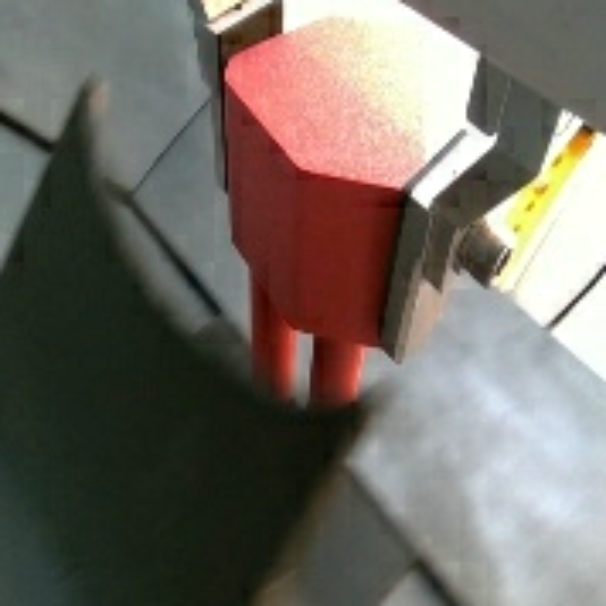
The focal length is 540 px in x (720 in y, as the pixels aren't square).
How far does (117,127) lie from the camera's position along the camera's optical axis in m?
0.478

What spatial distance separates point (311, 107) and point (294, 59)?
0.055ft

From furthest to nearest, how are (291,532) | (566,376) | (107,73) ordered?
(107,73) > (566,376) > (291,532)

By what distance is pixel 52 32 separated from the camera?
16.79 inches

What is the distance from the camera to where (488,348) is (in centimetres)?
40.3

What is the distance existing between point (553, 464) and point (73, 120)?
321mm

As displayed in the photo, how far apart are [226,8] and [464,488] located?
27.0 centimetres

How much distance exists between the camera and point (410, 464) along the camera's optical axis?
33.9 cm

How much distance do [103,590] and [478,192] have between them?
10.6 cm

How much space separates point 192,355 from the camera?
0.120 m

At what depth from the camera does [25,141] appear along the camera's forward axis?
40.6 centimetres

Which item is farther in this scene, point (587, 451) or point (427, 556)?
point (587, 451)

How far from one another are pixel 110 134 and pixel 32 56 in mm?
79

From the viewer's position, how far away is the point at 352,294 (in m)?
0.136

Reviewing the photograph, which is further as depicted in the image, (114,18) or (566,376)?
(114,18)

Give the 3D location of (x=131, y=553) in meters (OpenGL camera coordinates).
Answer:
(-0.040, -0.043, -0.119)

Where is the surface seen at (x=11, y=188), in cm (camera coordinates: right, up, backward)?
(-16.8, 4.9, -30.4)

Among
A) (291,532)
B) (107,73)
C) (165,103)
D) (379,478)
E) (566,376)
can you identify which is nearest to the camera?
(291,532)

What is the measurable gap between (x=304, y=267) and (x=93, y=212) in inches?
2.42

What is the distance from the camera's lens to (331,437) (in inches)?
3.94

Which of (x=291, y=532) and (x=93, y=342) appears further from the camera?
(x=93, y=342)

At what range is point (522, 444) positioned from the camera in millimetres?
354

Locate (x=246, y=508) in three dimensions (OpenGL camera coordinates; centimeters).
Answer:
(-1.1, -3.1, -10.6)
